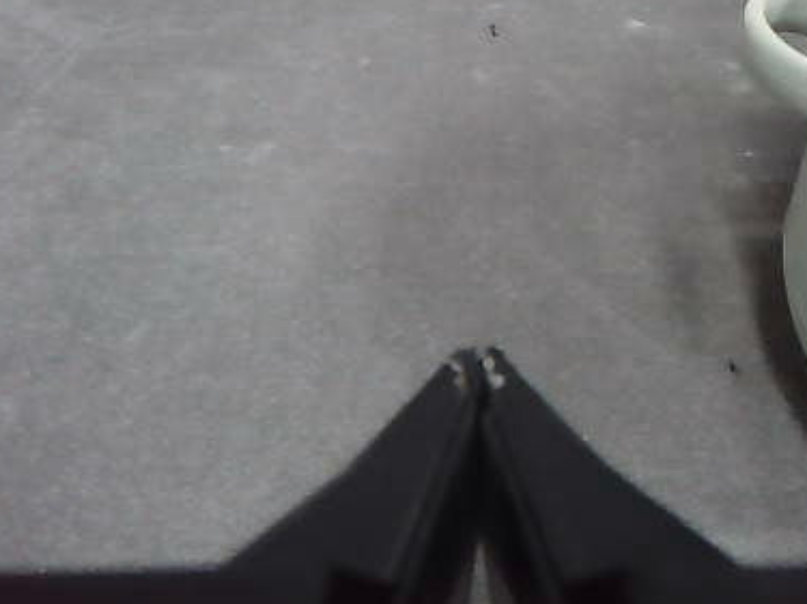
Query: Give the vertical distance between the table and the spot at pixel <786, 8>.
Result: Its height is 0.117 meters.
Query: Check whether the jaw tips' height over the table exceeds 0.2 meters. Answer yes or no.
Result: no
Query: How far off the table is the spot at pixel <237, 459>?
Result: Its height is 0.000 meters.
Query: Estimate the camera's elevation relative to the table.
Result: It's 0.211 meters up.
